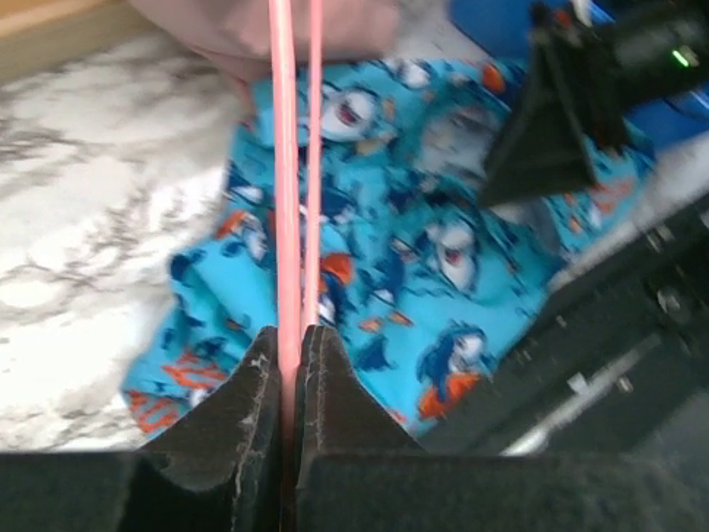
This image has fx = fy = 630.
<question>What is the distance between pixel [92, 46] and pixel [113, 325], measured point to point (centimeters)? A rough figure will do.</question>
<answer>22</answer>
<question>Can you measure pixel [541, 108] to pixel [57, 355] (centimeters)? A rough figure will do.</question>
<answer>35</answer>
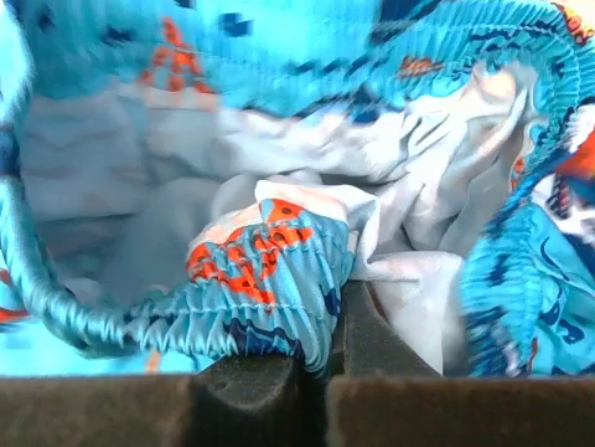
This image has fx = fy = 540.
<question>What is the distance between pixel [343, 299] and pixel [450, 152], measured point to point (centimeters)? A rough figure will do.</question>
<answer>8</answer>
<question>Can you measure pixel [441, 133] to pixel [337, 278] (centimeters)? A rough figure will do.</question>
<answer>8</answer>
